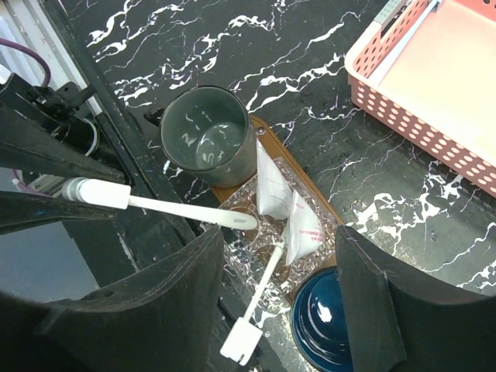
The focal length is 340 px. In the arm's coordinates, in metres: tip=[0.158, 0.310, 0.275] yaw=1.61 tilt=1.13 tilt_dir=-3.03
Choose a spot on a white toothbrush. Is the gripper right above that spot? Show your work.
White toothbrush: at (95, 191)
Where the gripper would land: (289, 244)
Error right in the picture ≈ -0.095 m
Error up in the picture ≈ 0.025 m
Picture right, in the arm's axes = (cos(yaw), sin(yaw)) = (cos(1.61), sin(1.61)) = (-0.039, 0.999)
Picture up, in the arm's axes = (-sin(yaw), cos(yaw)) = (-0.999, -0.039)
Move = error right · picture right + error up · picture up = -0.095 · (-0.039, 0.999) + 0.025 · (-0.999, -0.039) = (-0.021, -0.096) m
Goal = tip + move = (0.158, 0.310) + (-0.021, -0.096) = (0.137, 0.214) m
Distance to move = √((-0.021)² + (-0.096)²) = 0.098 m
Lined up (within 0.02 m)? 0.098 ≥ 0.02, so no
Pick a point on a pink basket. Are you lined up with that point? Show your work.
Pink basket: at (483, 74)
Where the gripper would land: (289, 244)
Error right in the picture ≈ 0.222 m
Error up in the picture ≈ 0.214 m
Picture right, in the arm's axes = (cos(yaw), sin(yaw)) = (cos(1.61), sin(1.61)) = (-0.039, 0.999)
Picture up, in the arm's axes = (-sin(yaw), cos(yaw)) = (-0.999, -0.039)
Move = error right · picture right + error up · picture up = 0.222 · (-0.039, 0.999) + 0.214 · (-0.999, -0.039) = (-0.222, 0.213) m
Goal = tip + move = (0.158, 0.310) + (-0.222, 0.213) = (-0.064, 0.523) m
Distance to move = √((-0.222)² + 0.213²) = 0.308 m
Lined up (within 0.02 m)? 0.308 ≥ 0.02, so no
